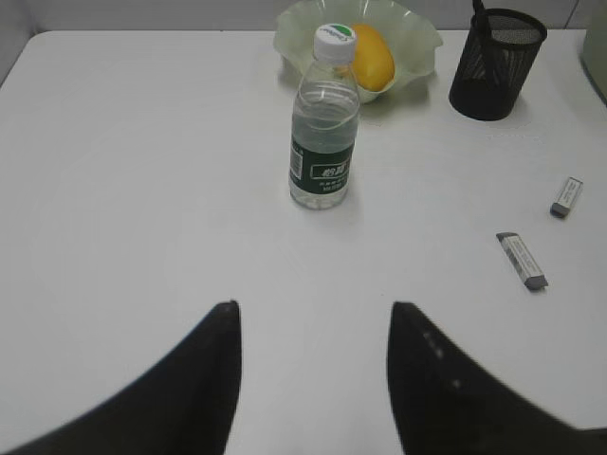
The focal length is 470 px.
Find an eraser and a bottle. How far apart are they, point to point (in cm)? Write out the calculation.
Eraser: pixel (529, 272), depth: about 41.3 cm
Bottle: pixel (325, 106), depth: about 37.7 cm
Difference in the image plane: about 22.8 cm
Depth difference = 41.3 - 37.7 = 3.6 cm
Distance = sqrt(difference in the image plane^2 + depth difference^2) = sqrt(22.8^2 + 3.6^2) = 23.1 cm
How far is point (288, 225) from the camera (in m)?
0.446
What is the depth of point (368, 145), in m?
0.527
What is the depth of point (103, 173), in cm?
47.6
